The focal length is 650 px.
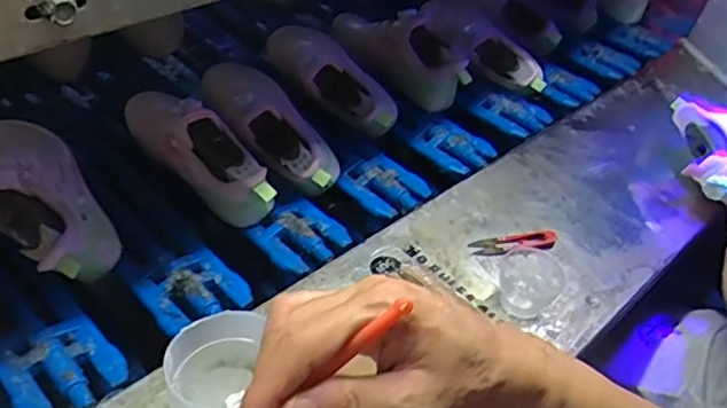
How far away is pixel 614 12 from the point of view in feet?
4.048

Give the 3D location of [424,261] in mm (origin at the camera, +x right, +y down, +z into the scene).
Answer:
(65, 61, 684)

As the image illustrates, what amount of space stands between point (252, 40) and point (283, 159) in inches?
17.69

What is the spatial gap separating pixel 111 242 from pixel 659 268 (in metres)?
0.598

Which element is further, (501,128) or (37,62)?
(501,128)

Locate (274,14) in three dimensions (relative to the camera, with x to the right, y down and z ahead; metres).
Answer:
(-0.157, -0.335, 1.141)

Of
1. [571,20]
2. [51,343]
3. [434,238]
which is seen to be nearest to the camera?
[51,343]

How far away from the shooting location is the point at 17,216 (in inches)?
24.12

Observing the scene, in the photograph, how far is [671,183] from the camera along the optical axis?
83.0cm

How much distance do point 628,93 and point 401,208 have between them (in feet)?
1.425

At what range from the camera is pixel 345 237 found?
0.744 meters

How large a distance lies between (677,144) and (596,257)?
21.7cm

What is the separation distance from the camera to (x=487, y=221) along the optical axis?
74.1cm

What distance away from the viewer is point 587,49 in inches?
44.53

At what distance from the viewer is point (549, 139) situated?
0.874 metres

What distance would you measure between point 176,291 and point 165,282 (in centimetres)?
1.7

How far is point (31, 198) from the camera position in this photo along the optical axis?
0.632 meters

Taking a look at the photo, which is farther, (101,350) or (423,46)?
(423,46)

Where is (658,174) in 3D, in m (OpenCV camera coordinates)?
(0.383, -0.038, 0.838)

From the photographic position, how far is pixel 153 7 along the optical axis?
39.7cm

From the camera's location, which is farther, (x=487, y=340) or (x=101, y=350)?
(x=101, y=350)

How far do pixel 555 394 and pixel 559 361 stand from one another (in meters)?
0.018

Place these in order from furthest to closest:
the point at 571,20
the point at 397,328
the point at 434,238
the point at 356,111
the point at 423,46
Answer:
the point at 571,20 > the point at 423,46 > the point at 356,111 > the point at 434,238 > the point at 397,328
